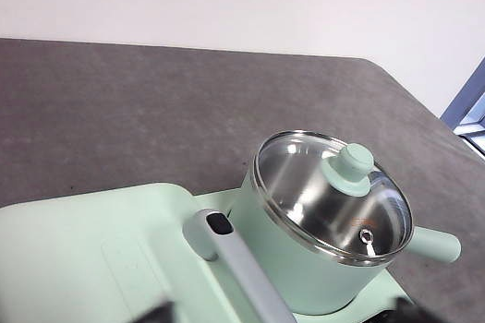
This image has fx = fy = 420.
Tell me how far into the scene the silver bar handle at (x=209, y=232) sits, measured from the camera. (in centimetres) 32 cm.
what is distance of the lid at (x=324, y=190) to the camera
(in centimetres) I'd estimate 36 cm.
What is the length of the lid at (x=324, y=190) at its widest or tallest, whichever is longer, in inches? Roughly 6 in.
